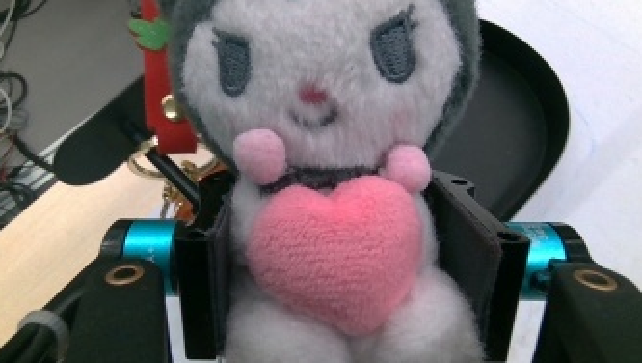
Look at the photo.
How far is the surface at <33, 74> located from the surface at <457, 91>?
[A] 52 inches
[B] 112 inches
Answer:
A
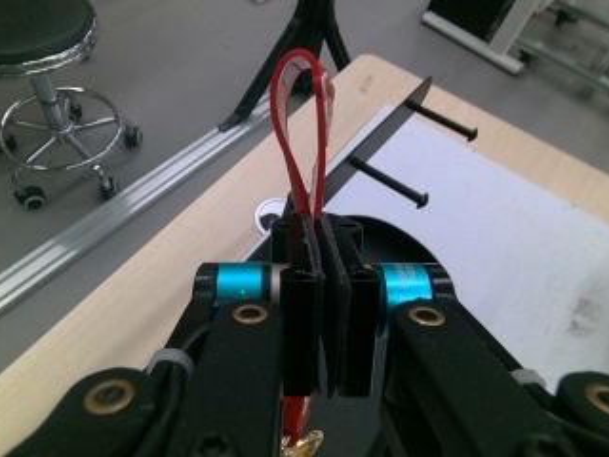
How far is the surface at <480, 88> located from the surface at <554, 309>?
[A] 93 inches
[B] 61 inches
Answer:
B
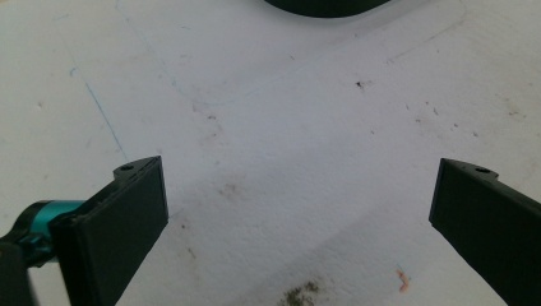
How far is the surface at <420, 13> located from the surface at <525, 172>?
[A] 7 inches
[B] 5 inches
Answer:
A
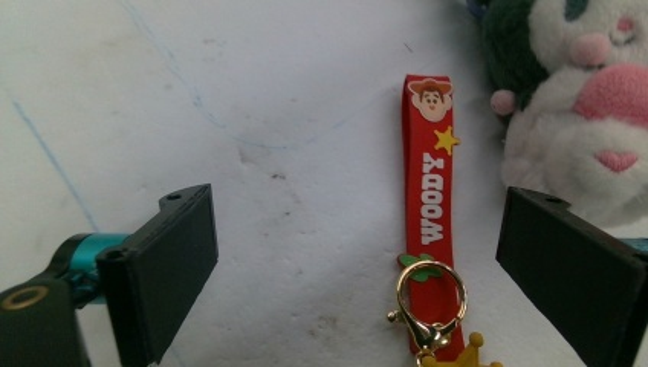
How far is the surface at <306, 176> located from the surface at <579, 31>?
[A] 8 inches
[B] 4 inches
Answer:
B
